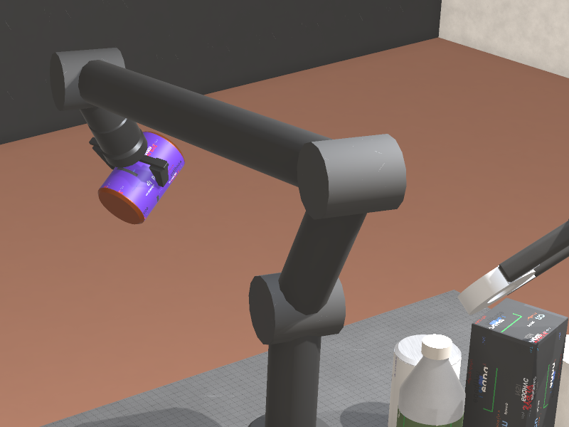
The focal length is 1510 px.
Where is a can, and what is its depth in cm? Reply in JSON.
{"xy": [139, 183], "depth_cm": 200.0}
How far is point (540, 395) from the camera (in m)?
1.53
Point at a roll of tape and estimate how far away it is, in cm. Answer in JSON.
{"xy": [488, 290], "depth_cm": 134.2}
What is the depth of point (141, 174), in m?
2.00
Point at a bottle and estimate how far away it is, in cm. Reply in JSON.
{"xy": [432, 388], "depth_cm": 149.7}
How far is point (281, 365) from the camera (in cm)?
157.1
